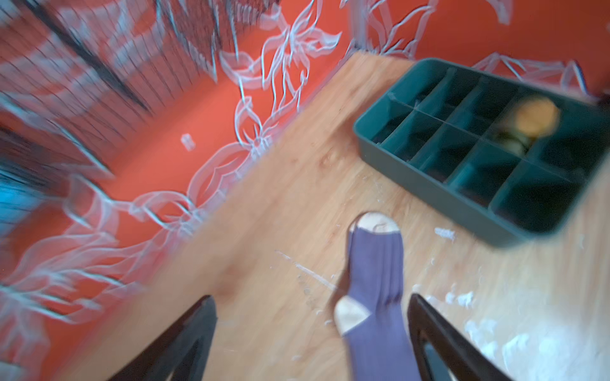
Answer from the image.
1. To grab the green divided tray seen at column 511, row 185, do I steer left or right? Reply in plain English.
The side of the gripper that the green divided tray seen at column 511, row 185 is on is the right.
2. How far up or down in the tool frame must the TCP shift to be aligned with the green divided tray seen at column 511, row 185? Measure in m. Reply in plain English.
The TCP, moving up or down in the tool frame to center on the green divided tray seen at column 511, row 185, needs to go 0.067 m down.
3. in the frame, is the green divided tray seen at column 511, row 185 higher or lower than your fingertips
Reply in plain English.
In the frame, the green divided tray seen at column 511, row 185 appears higher than the fingertips.
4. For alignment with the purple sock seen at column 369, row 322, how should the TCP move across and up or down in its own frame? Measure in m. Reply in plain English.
The sideways and vertical offset from the gripper's axis to the purple sock seen at column 369, row 322 is 0.090 m right and 0.221 m down.
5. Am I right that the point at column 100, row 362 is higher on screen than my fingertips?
No.
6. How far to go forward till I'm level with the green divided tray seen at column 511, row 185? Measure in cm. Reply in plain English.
Along the tool axis, the green divided tray seen at column 511, row 185 sits beyond the tool tip by 23.6 cm.
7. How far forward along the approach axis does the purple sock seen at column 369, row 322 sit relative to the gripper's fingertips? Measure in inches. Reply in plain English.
The along-axis distance from the fingertips to the purple sock seen at column 369, row 322 works out to 5.2 in.
